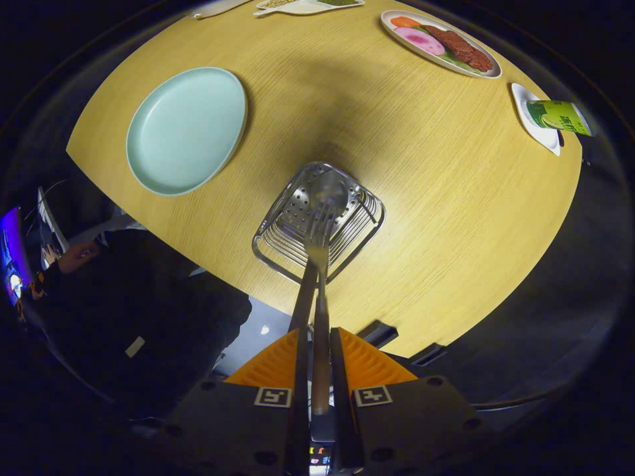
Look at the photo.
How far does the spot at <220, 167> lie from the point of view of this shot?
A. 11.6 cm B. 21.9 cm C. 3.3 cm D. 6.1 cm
B. 21.9 cm
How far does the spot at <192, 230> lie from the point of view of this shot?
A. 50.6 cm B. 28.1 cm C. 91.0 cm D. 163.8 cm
B. 28.1 cm
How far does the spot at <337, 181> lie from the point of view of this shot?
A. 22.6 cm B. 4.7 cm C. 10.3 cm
A. 22.6 cm
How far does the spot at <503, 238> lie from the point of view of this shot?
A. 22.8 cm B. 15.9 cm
A. 22.8 cm
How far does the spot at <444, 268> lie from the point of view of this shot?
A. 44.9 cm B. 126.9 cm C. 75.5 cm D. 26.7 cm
D. 26.7 cm
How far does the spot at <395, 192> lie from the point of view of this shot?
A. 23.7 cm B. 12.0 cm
A. 23.7 cm
